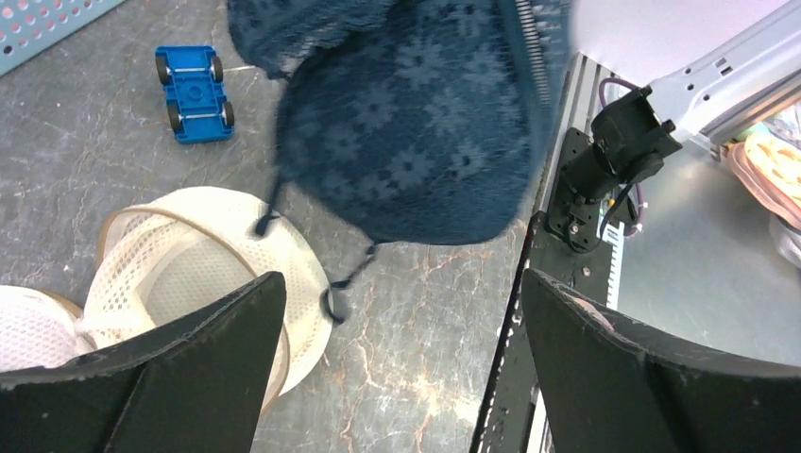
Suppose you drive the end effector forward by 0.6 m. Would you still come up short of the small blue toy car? No.
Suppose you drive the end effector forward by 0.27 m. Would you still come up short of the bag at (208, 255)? No.
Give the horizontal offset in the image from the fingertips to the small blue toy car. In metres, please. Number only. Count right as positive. -0.206
